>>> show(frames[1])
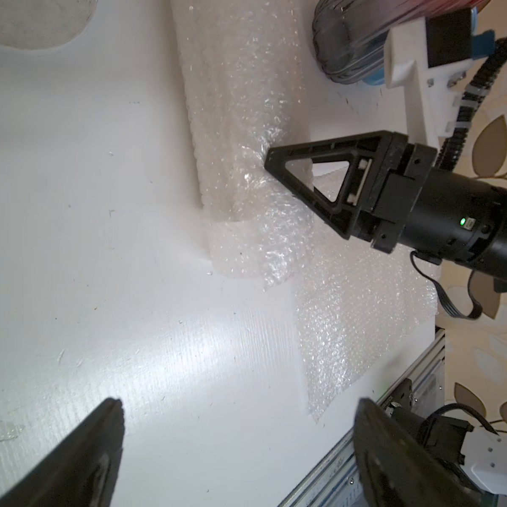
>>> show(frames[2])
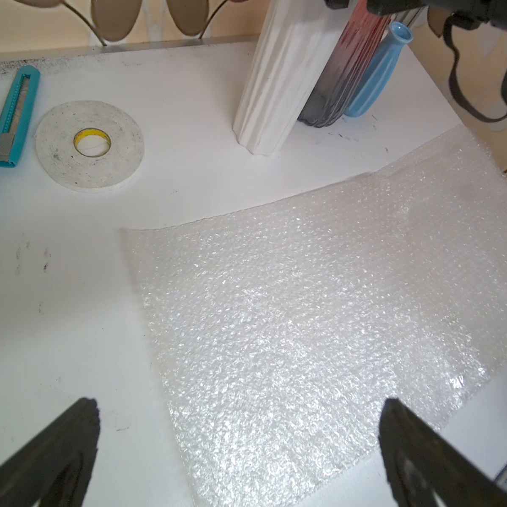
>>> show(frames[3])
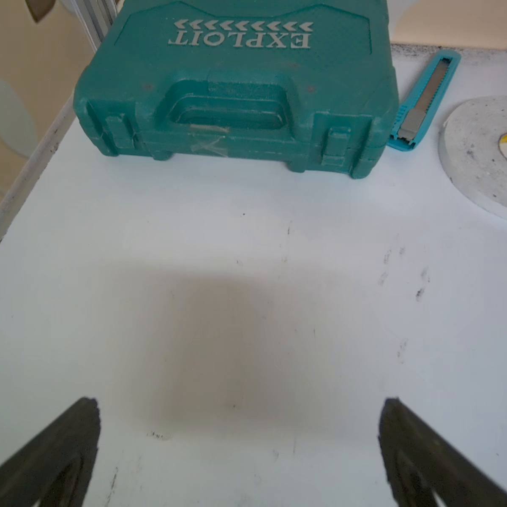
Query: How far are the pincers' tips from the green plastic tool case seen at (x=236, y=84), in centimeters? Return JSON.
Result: {"estimate_cm": 21.1}
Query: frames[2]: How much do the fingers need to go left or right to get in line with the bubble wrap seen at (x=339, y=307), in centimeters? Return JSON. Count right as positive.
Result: {"right_cm": 13.1}
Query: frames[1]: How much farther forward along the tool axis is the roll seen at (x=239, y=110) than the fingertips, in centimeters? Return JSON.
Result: {"estimate_cm": 18.0}
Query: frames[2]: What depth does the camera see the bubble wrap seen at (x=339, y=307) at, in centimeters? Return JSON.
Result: {"estimate_cm": 36.7}
